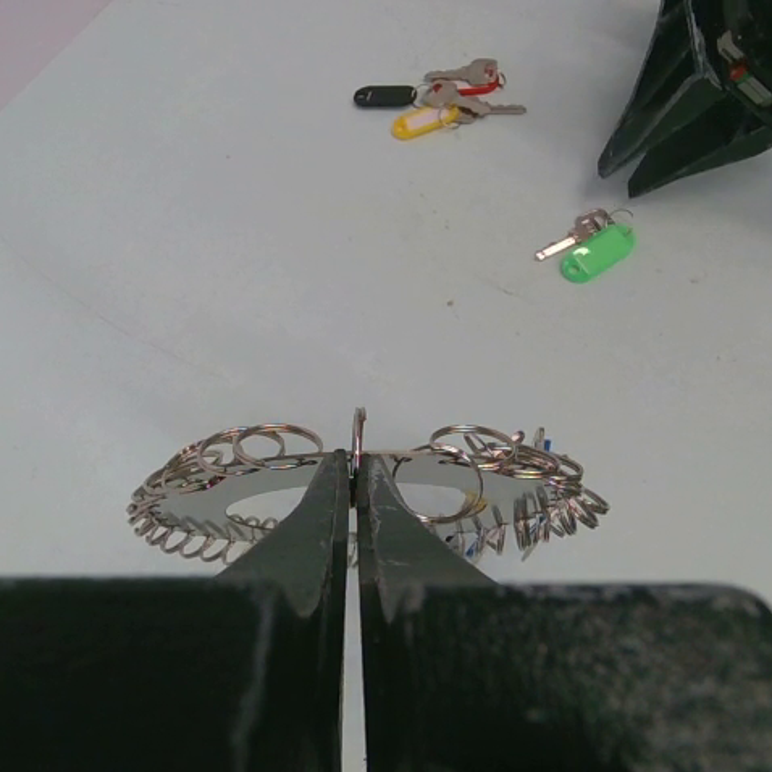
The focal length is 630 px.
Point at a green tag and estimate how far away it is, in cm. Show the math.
Position in the image: (608, 249)
Endpoints: (564, 276), (632, 232)
Span in the image = √((632 - 564)² + (276 - 232)²) = 81 px
Physical span ≈ 5.1 cm
Depth = focal length · physical span / span in the image = 630 · 5.1 / 81 = 39.7 cm
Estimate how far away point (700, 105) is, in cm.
32.3
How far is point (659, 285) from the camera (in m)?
0.378
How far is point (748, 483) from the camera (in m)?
0.329
